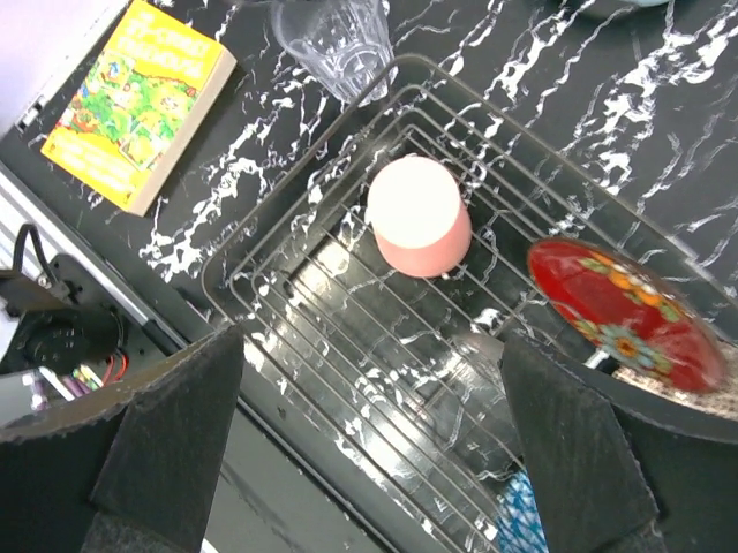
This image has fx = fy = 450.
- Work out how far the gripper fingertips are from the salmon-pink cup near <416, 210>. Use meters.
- 0.161 m
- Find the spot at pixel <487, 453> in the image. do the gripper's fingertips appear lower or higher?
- higher
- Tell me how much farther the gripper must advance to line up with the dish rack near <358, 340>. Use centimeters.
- 16.4 cm
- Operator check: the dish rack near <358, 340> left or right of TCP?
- left
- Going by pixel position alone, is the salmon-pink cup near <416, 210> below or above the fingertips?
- above
